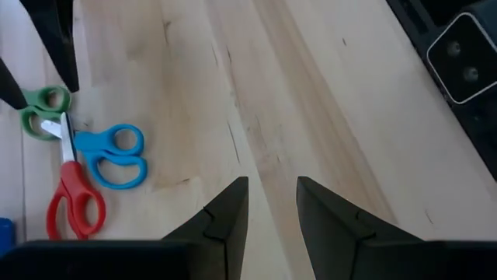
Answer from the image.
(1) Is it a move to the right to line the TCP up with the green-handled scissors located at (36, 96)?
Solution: no
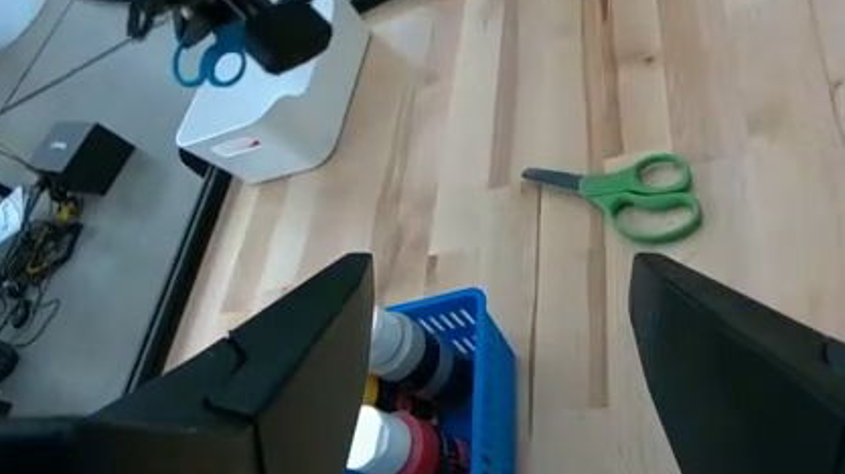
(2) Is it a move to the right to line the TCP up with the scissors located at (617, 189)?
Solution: yes
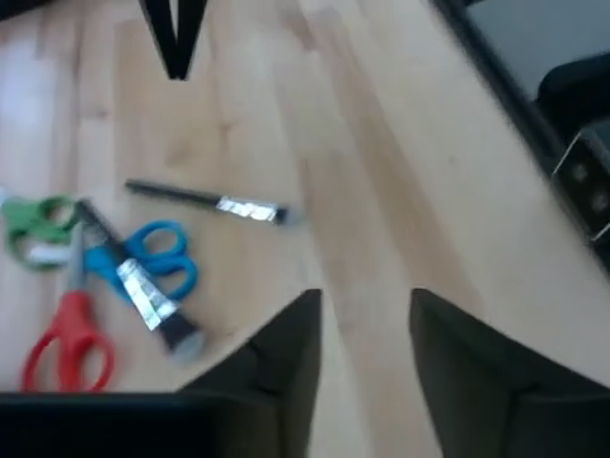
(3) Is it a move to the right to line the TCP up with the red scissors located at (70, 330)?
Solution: no
